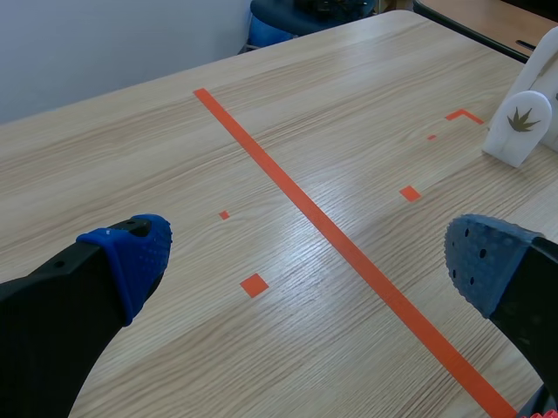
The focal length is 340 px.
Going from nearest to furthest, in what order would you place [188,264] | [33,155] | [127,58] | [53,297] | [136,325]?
[53,297]
[136,325]
[188,264]
[33,155]
[127,58]

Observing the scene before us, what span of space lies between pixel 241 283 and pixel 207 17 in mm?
1476

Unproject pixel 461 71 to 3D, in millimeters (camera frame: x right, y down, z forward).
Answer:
(314, -252, 594)

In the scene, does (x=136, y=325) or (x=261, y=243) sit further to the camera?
(x=261, y=243)

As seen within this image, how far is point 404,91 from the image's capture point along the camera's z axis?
0.543m

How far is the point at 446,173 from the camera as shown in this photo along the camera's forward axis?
16.96 inches

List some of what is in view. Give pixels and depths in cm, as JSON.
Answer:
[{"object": "brown leaf", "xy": [522, 118], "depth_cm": 40.7}]

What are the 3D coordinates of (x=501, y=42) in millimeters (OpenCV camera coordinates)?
(433, -342, 668)

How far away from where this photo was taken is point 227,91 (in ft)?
1.712

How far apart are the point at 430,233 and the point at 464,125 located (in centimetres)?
22.3

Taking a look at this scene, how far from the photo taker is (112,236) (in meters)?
0.088

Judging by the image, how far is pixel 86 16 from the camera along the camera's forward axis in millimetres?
1124

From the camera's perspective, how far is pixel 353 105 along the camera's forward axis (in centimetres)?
51.2

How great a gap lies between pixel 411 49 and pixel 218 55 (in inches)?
47.80

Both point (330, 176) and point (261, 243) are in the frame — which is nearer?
point (261, 243)

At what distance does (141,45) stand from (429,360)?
1448mm

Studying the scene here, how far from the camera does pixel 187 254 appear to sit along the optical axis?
34.1cm

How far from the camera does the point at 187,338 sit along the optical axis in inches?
11.44
